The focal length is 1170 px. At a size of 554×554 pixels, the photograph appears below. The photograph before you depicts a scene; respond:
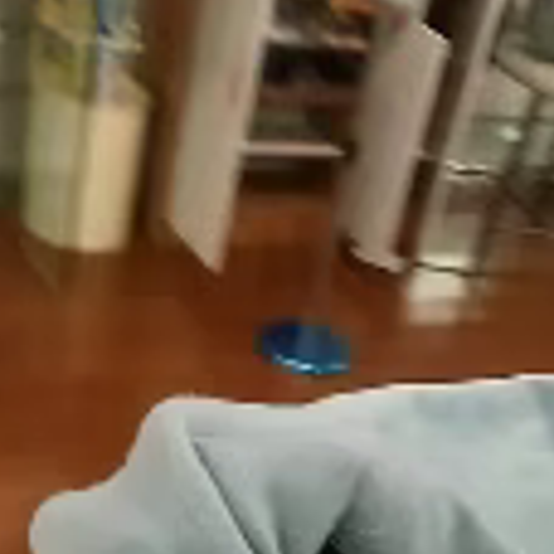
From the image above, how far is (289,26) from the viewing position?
2576 millimetres

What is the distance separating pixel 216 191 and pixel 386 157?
0.49 m

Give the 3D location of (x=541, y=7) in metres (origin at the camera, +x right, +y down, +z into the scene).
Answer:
(0.689, -0.700, 3.112)

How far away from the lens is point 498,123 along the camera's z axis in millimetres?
3359

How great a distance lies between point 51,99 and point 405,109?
86.1 cm

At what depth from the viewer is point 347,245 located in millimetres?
3014

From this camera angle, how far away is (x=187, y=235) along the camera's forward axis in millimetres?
2673

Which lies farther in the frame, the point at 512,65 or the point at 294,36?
the point at 512,65

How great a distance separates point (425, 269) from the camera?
3.12m

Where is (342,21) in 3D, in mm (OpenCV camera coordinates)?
(145, -560, 2640)

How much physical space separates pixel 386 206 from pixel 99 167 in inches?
30.30

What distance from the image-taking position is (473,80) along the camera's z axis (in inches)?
115.58

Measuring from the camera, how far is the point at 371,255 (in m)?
3.01

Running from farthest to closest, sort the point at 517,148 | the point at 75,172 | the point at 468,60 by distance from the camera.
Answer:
the point at 517,148 > the point at 468,60 > the point at 75,172

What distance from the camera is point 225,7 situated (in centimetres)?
241.2

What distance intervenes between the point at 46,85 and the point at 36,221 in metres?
0.33

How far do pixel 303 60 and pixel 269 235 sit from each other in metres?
0.47

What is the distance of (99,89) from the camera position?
7.899 feet

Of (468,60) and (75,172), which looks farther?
(468,60)

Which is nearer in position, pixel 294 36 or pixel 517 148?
pixel 294 36

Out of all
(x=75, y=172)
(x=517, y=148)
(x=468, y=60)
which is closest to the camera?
(x=75, y=172)

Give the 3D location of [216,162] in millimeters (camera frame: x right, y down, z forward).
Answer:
(-132, -248, 2586)

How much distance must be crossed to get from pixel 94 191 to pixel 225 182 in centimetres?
28.4
